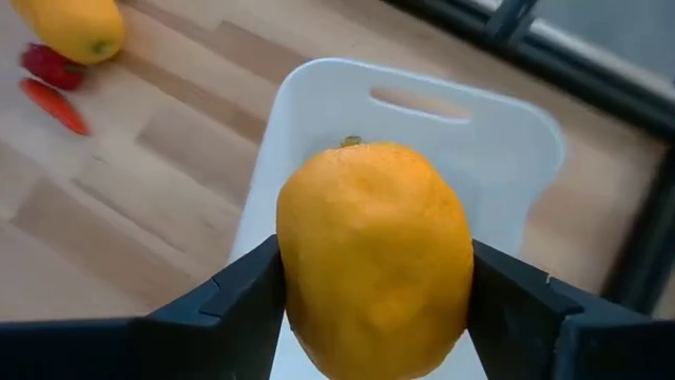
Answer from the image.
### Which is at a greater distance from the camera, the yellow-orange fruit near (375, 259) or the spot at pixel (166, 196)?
the spot at pixel (166, 196)

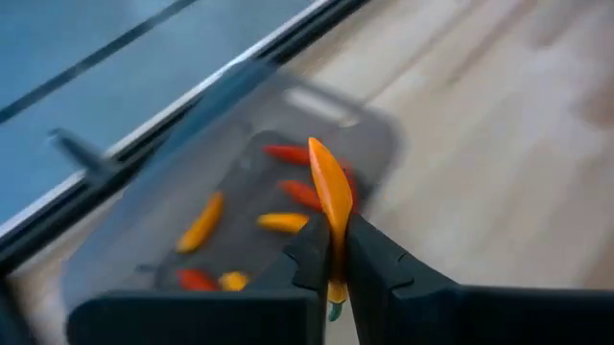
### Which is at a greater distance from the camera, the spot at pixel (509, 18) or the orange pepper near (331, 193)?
the spot at pixel (509, 18)

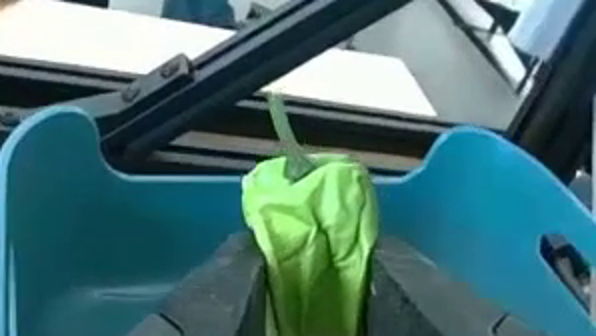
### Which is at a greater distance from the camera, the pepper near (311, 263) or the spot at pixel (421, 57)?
the spot at pixel (421, 57)

